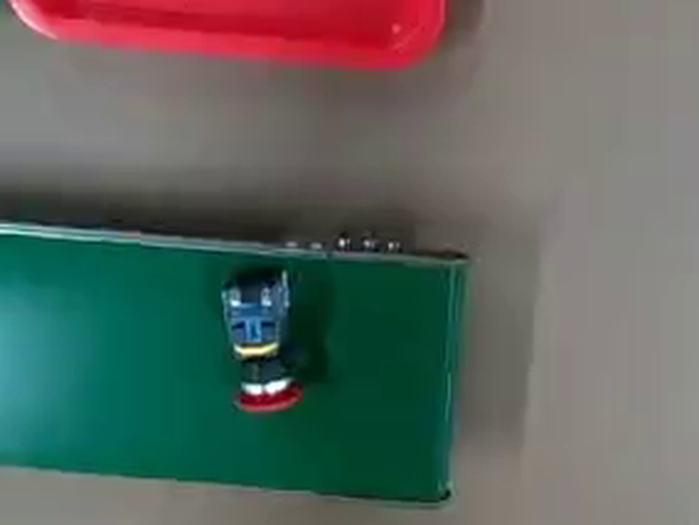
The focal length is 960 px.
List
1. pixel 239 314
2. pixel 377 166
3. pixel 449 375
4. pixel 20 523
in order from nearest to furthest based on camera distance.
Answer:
1. pixel 239 314
2. pixel 449 375
3. pixel 377 166
4. pixel 20 523

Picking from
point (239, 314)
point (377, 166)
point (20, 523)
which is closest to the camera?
point (239, 314)

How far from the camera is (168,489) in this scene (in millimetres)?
692

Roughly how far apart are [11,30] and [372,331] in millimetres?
299

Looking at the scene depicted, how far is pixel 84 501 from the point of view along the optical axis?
0.702m

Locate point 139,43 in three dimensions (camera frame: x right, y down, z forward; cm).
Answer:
(-12.5, -13.3, 58.5)

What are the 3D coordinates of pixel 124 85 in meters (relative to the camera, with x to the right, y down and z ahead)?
(-0.142, -0.114, 0.623)

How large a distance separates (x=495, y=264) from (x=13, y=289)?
0.974 ft

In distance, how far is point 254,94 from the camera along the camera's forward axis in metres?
0.615

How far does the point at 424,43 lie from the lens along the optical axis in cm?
56.2

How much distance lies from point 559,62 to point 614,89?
0.039m

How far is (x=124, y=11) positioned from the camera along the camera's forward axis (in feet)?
1.989

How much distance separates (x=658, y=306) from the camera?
61.8 centimetres

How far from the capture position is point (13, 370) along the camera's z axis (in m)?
0.606

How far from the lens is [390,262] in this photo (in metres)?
0.561

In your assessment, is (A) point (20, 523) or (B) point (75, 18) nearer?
(B) point (75, 18)

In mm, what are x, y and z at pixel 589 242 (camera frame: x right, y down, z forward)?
(158, -13, 613)

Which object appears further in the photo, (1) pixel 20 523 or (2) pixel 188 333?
(1) pixel 20 523

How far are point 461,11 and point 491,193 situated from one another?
0.117 m

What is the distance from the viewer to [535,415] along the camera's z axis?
2.124 feet

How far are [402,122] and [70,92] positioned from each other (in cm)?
21.3

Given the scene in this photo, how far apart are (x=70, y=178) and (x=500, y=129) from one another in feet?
0.925
